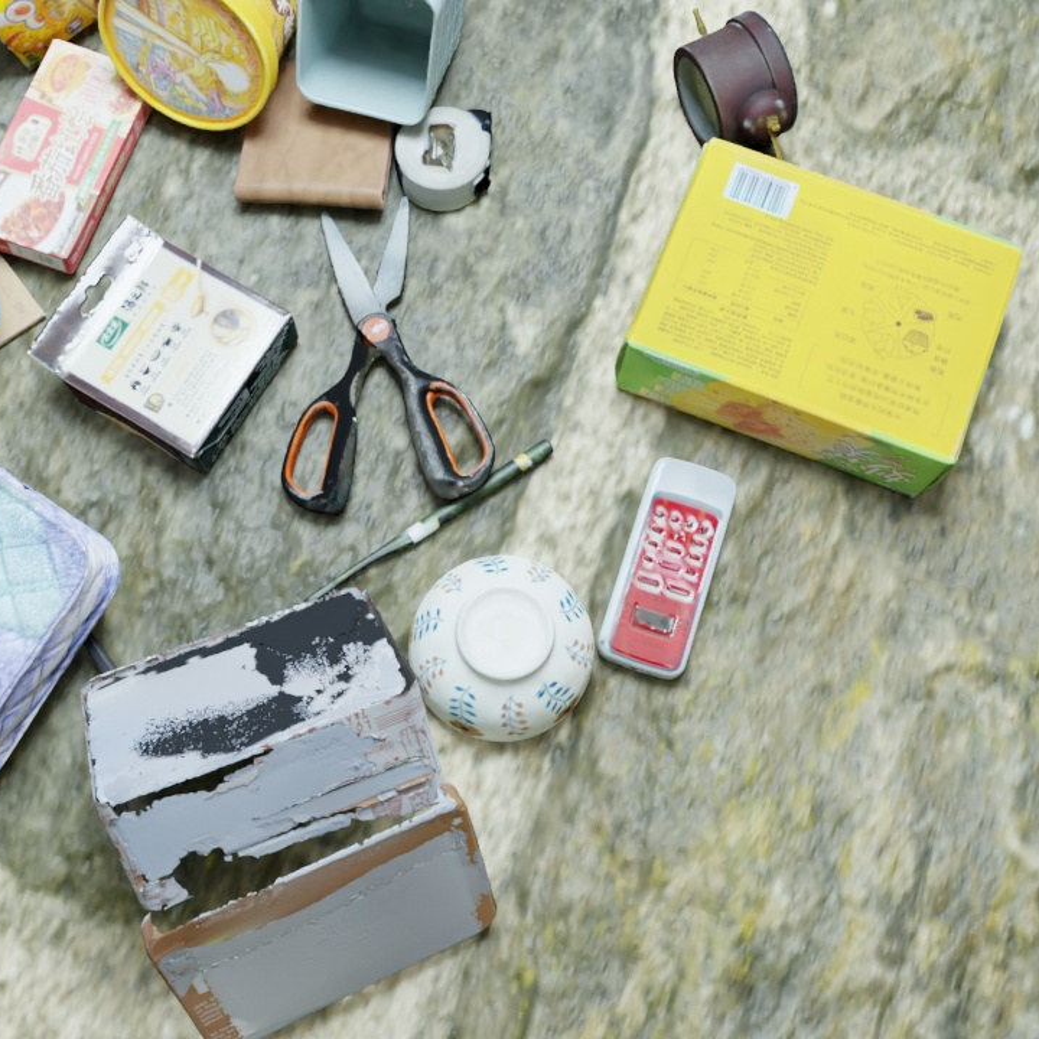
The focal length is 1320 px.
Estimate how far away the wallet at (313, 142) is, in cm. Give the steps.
Edges: (243, 132), (394, 132)
Real size: about 10.2 cm
Size in pixels = 394 - 243 = 151 px
Depth = focal length * real size / size in pixels = 1320 * 10.2 / 151 = 89.2 cm
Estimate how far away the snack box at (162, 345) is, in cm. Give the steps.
Edges: (76, 281), (257, 402)
Real size: about 13.8 cm
Size in pixels = sqrt((257 - 76)^2 + (402 - 281)^2) = 218 px
Depth = focal length * real size / size in pixels = 1320 * 13.8 / 218 = 83.6 cm
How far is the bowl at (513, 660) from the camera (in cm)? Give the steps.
Edges: (408, 648), (595, 648)
Real size: about 11.1 cm
Size in pixels = 595 - 408 = 187 px
Depth = focal length * real size / size in pixels = 1320 * 11.1 / 187 = 78.4 cm
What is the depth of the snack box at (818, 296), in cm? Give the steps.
Edges: (658, 259), (985, 378)
Real size: about 21.8 cm
Size in pixels = sqrt((985 - 658)^2 + (378 - 259)^2) = 348 px
Depth = focal length * real size / size in pixels = 1320 * 21.8 / 348 = 82.7 cm
